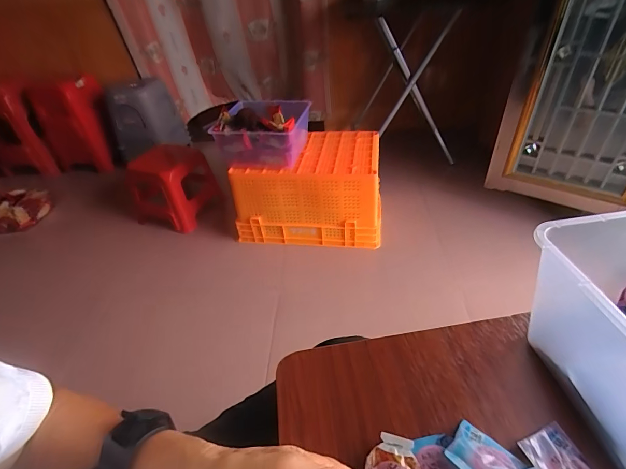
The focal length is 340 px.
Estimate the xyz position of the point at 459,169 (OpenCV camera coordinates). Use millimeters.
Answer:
(707, -317, 1628)

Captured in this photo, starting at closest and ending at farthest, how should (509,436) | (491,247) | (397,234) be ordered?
(509,436) → (491,247) → (397,234)

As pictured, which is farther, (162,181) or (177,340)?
(177,340)

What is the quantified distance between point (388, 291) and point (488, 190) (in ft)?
1.875

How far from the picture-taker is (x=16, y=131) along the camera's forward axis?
1793 millimetres

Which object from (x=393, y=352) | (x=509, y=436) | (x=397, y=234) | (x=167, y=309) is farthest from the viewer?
(x=167, y=309)

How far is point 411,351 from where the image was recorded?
377 mm

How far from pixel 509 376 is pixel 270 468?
28.0 centimetres

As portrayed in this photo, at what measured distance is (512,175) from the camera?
1.258 metres

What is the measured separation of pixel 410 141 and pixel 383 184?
0.296 metres

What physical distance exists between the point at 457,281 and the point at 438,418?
3.469 feet

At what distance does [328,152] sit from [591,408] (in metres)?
1.093

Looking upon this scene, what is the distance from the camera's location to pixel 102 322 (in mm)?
1887

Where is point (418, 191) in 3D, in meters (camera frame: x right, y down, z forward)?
(0.458, -0.188, 1.464)

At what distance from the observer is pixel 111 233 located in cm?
184.4

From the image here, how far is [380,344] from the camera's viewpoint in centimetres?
39.0

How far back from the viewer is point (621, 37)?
0.905 meters

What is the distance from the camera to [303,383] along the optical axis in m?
0.360

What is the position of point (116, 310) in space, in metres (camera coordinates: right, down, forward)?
(-1.097, 0.426, 1.878)

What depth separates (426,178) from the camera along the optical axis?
151.2 centimetres

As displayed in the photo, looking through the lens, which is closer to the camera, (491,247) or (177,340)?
(491,247)

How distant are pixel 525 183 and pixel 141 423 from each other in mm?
1392

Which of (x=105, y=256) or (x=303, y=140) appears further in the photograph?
(x=105, y=256)
